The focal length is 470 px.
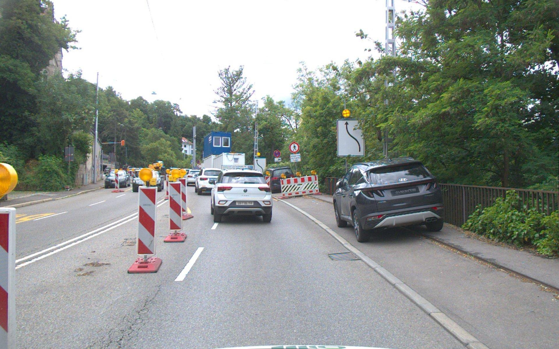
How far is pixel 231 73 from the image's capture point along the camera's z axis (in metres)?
70.8

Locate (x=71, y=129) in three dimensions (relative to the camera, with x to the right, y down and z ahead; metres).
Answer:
(-15.10, -2.84, 33.31)

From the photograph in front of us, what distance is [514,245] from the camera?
819cm

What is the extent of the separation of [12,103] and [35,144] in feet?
10.3

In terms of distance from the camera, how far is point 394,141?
1712cm

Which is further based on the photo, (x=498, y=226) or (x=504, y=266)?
(x=498, y=226)

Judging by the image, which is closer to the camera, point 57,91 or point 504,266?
point 504,266

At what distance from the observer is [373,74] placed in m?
13.5

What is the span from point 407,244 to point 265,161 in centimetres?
3979

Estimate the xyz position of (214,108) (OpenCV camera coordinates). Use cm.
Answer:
(-881, -762, 5978)

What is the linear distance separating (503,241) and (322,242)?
3.72 m

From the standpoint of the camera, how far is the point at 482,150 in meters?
10.9

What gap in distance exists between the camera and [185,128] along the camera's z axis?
10767mm

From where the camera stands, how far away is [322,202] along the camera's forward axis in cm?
2118

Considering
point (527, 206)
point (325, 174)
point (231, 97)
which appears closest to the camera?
point (527, 206)

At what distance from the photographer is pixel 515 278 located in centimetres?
620

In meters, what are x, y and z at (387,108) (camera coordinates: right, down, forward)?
(3.16, -1.85, 14.31)

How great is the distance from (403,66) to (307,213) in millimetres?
6411

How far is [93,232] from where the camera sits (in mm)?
11736

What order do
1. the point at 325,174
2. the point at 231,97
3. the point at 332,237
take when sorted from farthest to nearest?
the point at 231,97
the point at 325,174
the point at 332,237

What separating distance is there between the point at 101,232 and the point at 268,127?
4069 cm

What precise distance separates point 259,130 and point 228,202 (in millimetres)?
42564

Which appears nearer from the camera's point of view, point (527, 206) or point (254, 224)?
point (527, 206)
